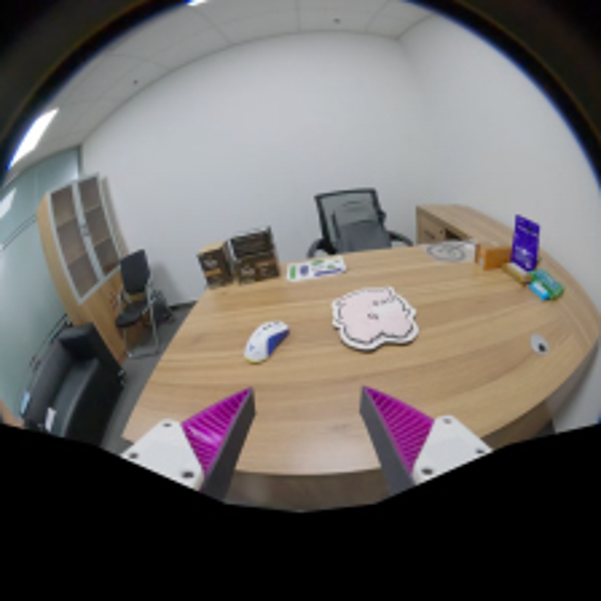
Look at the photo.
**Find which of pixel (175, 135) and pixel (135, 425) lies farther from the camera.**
pixel (175, 135)

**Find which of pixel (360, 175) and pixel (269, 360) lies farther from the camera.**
pixel (360, 175)

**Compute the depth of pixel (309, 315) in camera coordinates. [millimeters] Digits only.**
592

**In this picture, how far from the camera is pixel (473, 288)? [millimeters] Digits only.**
535

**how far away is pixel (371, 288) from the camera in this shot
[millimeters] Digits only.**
637

